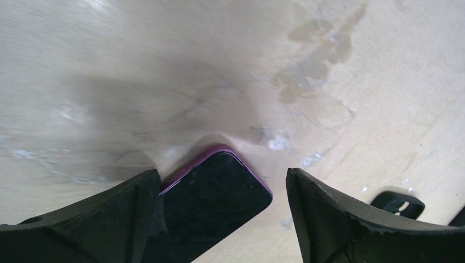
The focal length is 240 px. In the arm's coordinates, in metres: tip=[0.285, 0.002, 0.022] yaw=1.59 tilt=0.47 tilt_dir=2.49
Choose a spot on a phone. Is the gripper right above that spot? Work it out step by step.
Phone: at (214, 192)
Where the gripper would land: (220, 167)
Gap right in the picture ~ -0.004 m
Gap up in the picture ~ -0.020 m
Picture right, in the arm's axes = (cos(yaw), sin(yaw)) = (cos(1.59), sin(1.59)) = (-0.019, 1.000)
Picture up, in the arm's axes = (-sin(yaw), cos(yaw)) = (-1.000, -0.019)
Move = gap right * picture right + gap up * picture up = -0.004 * (-0.019, 1.000) + (-0.020) * (-1.000, -0.019) = (0.020, -0.004) m
New position = tip + move = (0.285, 0.002) + (0.020, -0.004) = (0.305, -0.002) m
Distance to move = sqrt(0.020**2 + (-0.004)**2) = 0.02040 m
Lined up (within 0.02 m)? 0.02040 >= 0.02, so no
